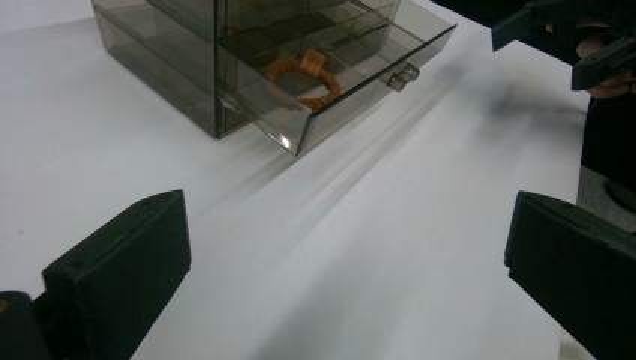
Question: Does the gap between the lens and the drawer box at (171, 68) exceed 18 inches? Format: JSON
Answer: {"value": false}

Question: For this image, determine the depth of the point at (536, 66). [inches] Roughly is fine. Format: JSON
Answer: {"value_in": 18}

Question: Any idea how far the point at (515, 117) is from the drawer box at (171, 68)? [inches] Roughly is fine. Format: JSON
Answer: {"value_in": 13}

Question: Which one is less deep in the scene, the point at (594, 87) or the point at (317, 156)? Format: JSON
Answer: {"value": "point at (317, 156)"}

